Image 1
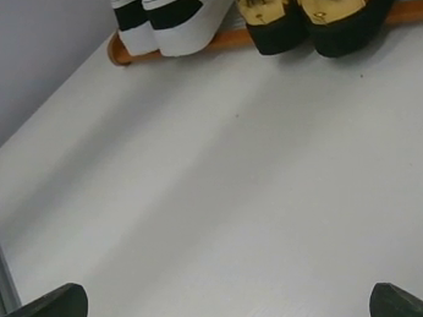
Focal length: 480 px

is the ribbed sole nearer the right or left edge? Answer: Right.
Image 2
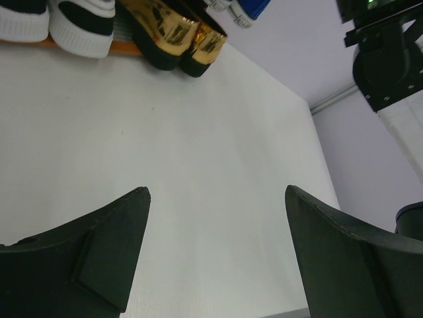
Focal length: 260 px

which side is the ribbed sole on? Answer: Left.
